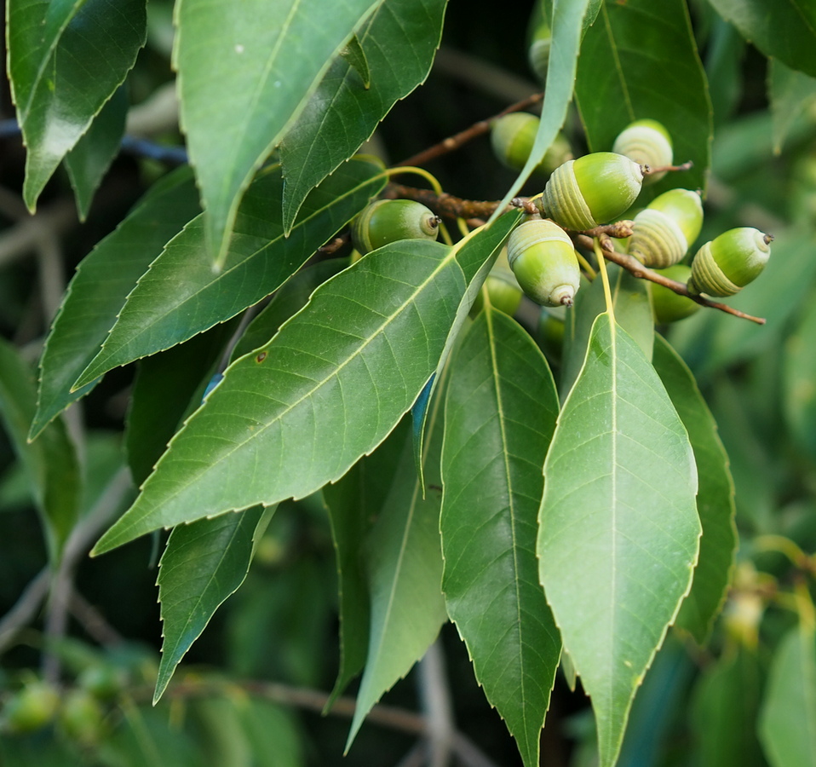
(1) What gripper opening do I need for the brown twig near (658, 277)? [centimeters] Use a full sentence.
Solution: The physical width of the brown twig near (658, 277) comes out to 0.2 centimetres.
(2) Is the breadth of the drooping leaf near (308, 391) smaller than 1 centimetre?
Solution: no
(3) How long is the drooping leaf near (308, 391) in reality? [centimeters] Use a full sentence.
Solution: Measured end to end, the drooping leaf near (308, 391) is approximately 8.4 centimetres.
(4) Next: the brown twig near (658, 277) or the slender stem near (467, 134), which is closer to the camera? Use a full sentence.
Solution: Of the brown twig near (658, 277) and the slender stem near (467, 134), the lower depth value goes to the brown twig.
